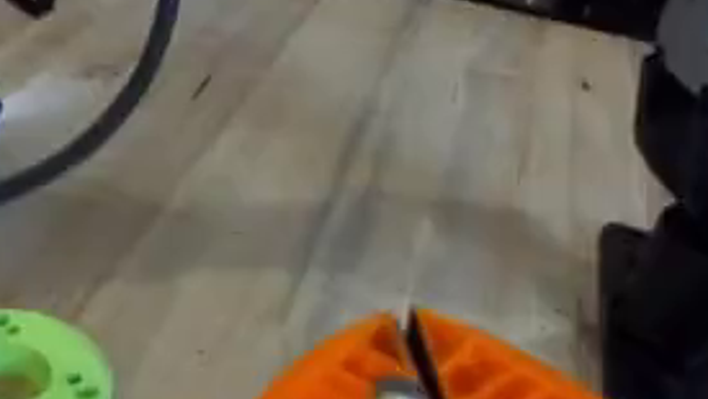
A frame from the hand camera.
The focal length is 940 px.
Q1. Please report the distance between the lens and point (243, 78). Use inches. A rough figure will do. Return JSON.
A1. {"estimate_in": 28}

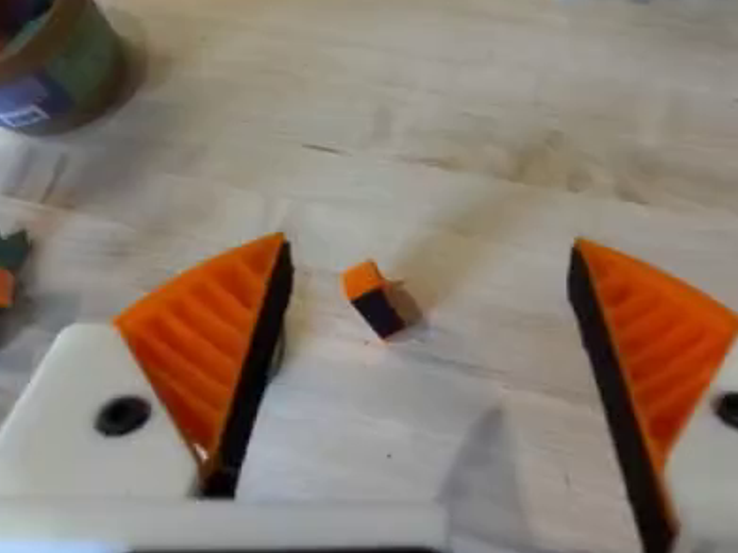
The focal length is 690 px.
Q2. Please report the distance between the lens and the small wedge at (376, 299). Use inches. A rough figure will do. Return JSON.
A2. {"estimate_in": 15}

